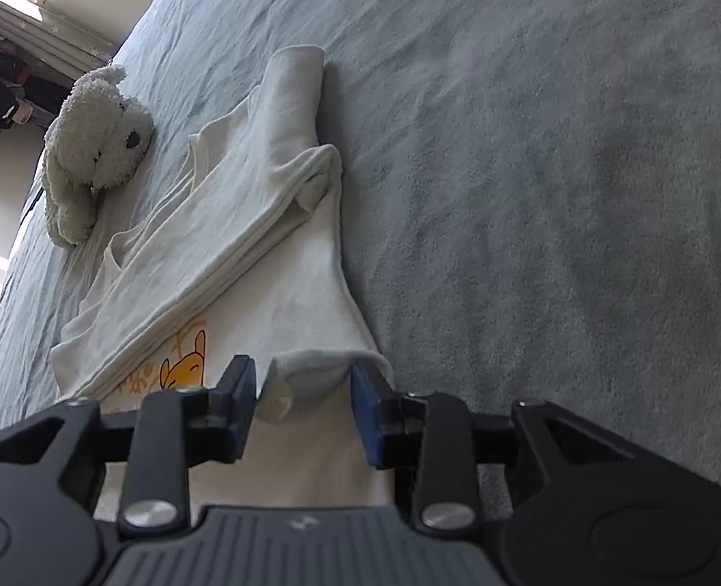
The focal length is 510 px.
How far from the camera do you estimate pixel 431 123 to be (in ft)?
0.661

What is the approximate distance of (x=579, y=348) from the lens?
128mm

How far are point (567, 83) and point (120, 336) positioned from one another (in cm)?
31.8

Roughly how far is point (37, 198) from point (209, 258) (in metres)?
1.406

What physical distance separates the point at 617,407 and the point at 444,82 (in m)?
0.153

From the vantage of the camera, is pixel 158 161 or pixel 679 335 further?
pixel 158 161

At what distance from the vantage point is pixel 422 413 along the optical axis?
0.322 feet

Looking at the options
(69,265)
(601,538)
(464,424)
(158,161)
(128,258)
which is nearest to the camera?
(601,538)

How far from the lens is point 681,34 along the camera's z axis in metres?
0.126

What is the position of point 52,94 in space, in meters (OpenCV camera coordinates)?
(-1.564, -0.999, 2.108)

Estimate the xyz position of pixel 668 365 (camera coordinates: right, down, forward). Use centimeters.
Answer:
(7.6, 1.9, 10.9)

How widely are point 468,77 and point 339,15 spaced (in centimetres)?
15.5

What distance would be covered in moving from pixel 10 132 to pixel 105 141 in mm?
2306

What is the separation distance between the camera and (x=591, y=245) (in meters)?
0.134

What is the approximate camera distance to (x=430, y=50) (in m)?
0.221

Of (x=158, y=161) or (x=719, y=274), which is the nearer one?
(x=719, y=274)

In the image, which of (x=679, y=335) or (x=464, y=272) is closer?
(x=679, y=335)

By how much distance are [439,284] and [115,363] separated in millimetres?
236

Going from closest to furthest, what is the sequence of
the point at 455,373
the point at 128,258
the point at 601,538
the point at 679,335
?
the point at 601,538 → the point at 679,335 → the point at 455,373 → the point at 128,258

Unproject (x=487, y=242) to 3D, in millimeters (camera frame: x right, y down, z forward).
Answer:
(41, -16, 161)

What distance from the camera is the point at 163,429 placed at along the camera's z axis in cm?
7.9

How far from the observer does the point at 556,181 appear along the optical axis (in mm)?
149

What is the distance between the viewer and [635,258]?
0.123 meters
